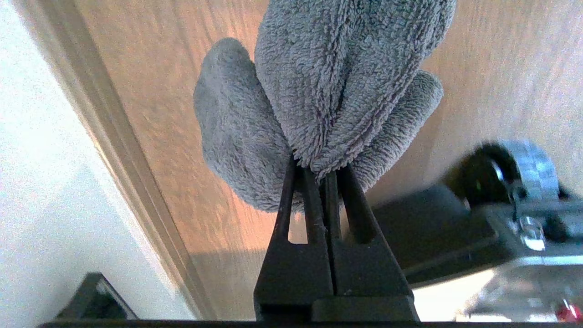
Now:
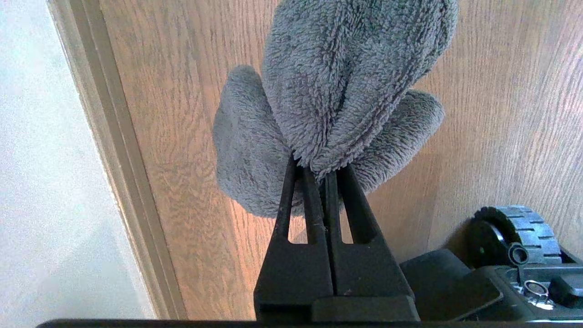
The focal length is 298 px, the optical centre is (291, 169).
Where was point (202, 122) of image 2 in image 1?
[180, 50]
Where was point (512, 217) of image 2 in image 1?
[514, 152]
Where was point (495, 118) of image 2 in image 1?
[514, 41]
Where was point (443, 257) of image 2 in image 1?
[440, 194]
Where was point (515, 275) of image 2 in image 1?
[511, 214]
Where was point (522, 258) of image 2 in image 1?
[520, 197]
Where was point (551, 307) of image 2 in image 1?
[543, 244]
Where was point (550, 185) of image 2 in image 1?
[559, 117]
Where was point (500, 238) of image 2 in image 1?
[499, 173]
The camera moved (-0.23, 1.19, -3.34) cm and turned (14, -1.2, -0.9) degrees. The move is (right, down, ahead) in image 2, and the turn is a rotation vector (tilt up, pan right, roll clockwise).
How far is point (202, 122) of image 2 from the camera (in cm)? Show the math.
Match in image 1: (180, 50)
Lens distortion: small
With the camera's turn undone = (180, 50) rotated by (-14, 1.2, 0.9) degrees = (195, 127)
Parallax in x = 195 - 202 = -7 px, too small to triangulate
Depth by eye: about 46.3 cm
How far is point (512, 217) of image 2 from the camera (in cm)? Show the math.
Match in image 1: (514, 152)
Lens distortion: small
With the camera's turn undone = (514, 152) rotated by (-14, 1.2, 0.9) degrees = (528, 230)
Parallax in x = 528 - 512 = 16 px
Pixels from centre = 528 - 291 = 237 px
Depth = (focal length * move right - pixels from centre * move ahead) / parallax = (298 * (-0.23) - 237 * (-3.34)) / 16 = (-68.54 - (-791.58)) / 16 = 723.04 / 16 = 45.2 cm
